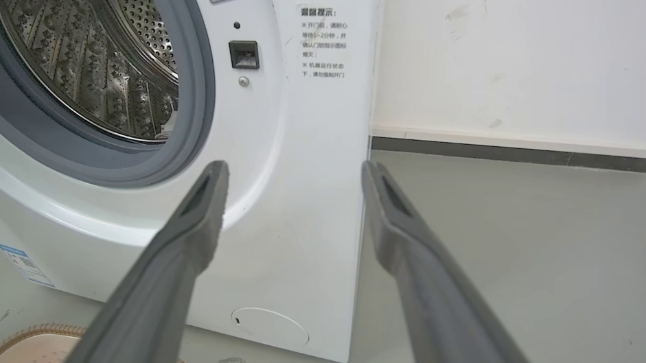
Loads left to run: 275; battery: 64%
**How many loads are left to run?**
275 loads

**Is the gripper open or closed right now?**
It's open.

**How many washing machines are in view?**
There is one washing machine in view.

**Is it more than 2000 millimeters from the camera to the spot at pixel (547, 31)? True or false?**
false

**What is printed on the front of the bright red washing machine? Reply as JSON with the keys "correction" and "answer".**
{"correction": "The washing machine is white, not bright red.", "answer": "Lines of Chinese text are printed on its front."}

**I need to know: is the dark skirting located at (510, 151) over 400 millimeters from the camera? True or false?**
true

